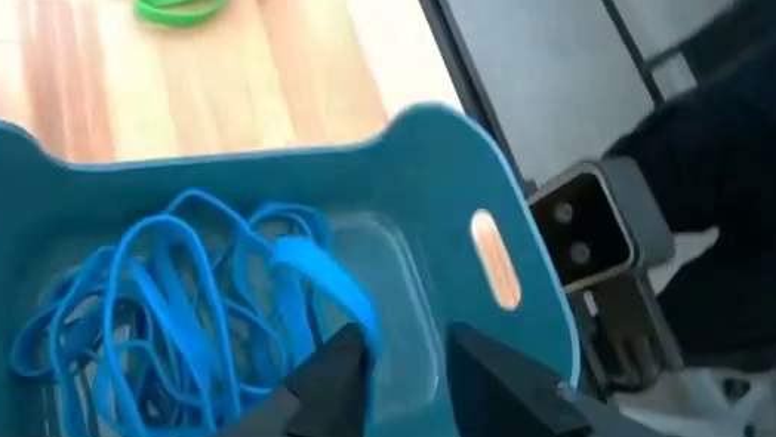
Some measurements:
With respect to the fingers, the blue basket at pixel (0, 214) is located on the left.
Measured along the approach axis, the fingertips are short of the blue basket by 0.7 in.
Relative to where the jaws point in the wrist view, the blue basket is 1.1 in up.
